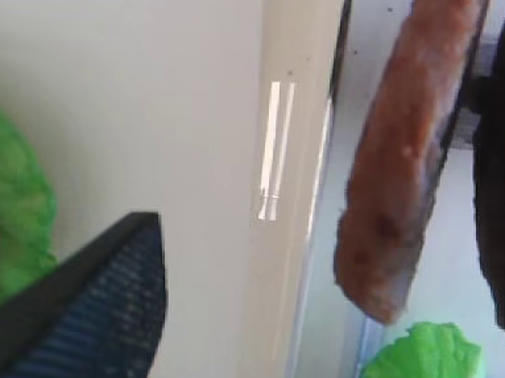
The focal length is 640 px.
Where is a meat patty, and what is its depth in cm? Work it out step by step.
Position in the image: (405, 141)
Edge pixels: (367, 120), (449, 142)
Apparent size = √((449 − 367)² + (142 − 120)²) = 85 px
Real size ≈ 1.6 cm
Distance from the camera = focal length × real size ÷ apparent size = 640 × 1.6 ÷ 85 = 12.0 cm
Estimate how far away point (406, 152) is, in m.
0.116
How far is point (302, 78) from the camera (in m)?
0.208
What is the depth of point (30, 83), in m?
0.211
